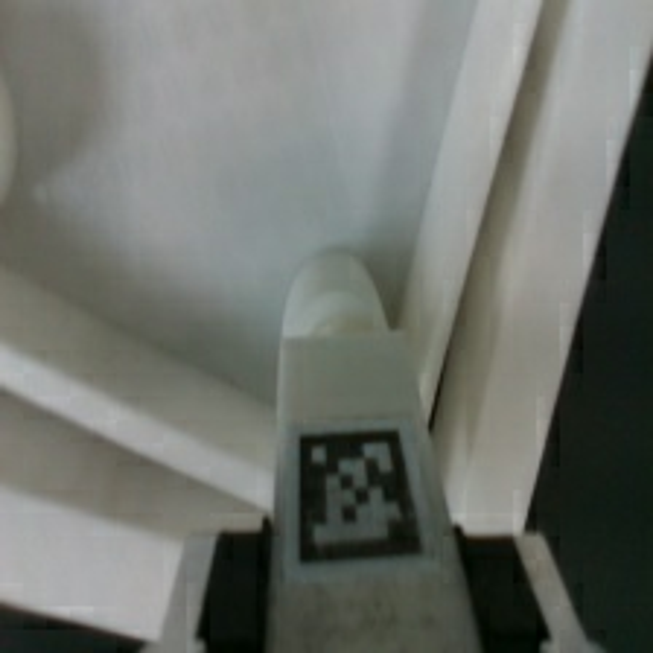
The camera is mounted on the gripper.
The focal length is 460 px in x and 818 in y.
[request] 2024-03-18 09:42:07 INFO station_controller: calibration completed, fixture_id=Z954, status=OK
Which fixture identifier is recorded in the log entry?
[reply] Z954
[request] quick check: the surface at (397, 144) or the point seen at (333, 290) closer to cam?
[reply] the point seen at (333, 290)
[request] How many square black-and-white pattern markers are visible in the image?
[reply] One marker
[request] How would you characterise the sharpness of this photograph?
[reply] The photograph is rather blurry, with soft edges and little fine detail.
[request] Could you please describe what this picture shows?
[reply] A pale gripper finger bearing a black-and-white square marker reaches into the corner of a white object with raised edges, with dark areas visible beyond it.
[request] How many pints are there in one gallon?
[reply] Eight pints
